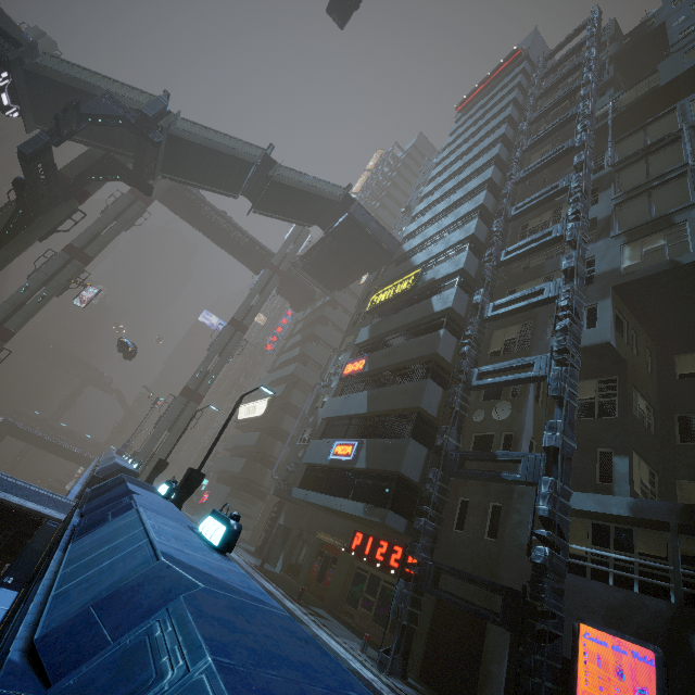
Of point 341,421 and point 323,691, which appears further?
point 341,421

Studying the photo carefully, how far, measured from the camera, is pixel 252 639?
7.25ft

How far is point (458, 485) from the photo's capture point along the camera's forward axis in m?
15.2

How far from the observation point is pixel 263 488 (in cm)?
3616

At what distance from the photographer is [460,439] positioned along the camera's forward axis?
49.0ft

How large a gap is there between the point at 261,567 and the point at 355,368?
12874 mm

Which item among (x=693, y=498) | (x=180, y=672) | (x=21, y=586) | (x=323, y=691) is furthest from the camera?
(x=693, y=498)

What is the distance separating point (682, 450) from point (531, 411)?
556 cm

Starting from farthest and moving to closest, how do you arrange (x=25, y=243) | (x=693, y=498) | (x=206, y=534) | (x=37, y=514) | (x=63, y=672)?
(x=25, y=243)
(x=693, y=498)
(x=37, y=514)
(x=206, y=534)
(x=63, y=672)

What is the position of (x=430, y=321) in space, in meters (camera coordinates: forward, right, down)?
(19.70, 4.71, -1.45)

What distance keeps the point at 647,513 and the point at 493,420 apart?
6364mm

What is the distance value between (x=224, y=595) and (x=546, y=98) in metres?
42.8

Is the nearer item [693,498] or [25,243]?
[693,498]

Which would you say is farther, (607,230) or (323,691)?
(607,230)

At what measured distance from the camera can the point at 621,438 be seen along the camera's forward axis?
12773 mm

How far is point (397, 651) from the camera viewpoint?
37.0 ft

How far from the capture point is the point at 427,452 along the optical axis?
49.5 ft

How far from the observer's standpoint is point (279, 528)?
24.9 metres

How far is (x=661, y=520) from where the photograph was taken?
9508mm

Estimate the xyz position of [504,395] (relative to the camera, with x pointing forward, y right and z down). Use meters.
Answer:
(16.09, 7.27, 2.24)

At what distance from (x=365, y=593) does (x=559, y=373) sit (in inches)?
517

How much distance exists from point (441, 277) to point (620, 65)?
2366 cm

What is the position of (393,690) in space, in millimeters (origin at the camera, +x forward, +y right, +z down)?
(9938, 1320, 9798)
